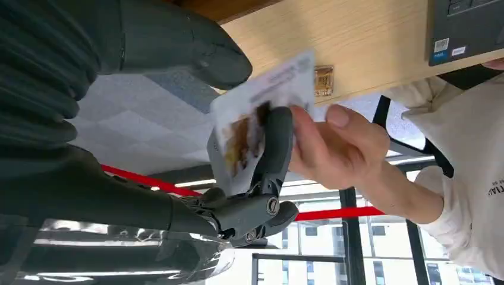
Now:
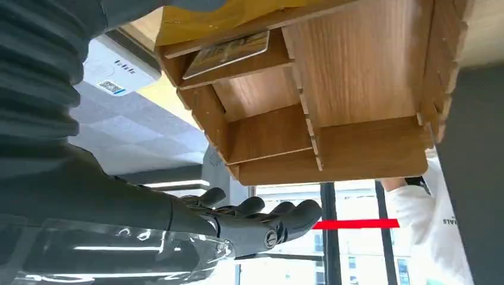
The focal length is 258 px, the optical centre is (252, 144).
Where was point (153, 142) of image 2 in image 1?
[164, 140]
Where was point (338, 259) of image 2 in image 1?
[361, 261]
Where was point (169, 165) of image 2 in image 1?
[182, 166]
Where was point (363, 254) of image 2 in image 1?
[390, 257]
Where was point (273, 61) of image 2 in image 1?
out of view
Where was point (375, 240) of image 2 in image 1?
[402, 241]
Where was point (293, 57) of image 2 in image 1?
out of view
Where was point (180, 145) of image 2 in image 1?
[190, 142]
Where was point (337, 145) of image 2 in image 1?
out of view
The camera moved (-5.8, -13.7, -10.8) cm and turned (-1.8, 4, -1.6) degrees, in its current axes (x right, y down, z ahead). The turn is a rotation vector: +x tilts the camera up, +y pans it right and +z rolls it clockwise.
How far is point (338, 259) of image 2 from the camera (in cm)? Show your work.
Same point in image 1: (361, 261)
Lens distortion: small
Without the rotation = (361, 261) rotated by (1.8, -4, 1.6) degrees = (336, 251)
Disparity in y = 251 - 259 = -8 px, too small to triangulate
Estimated depth ≈ 309.6 cm
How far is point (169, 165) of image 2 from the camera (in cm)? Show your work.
Same point in image 1: (182, 166)
Lens distortion: small
Without the rotation = (182, 166) rotated by (1.8, -4, 1.6) degrees = (162, 156)
Disparity in y = 156 - 165 = -9 px, too small to triangulate
Estimated depth ≈ 349.1 cm
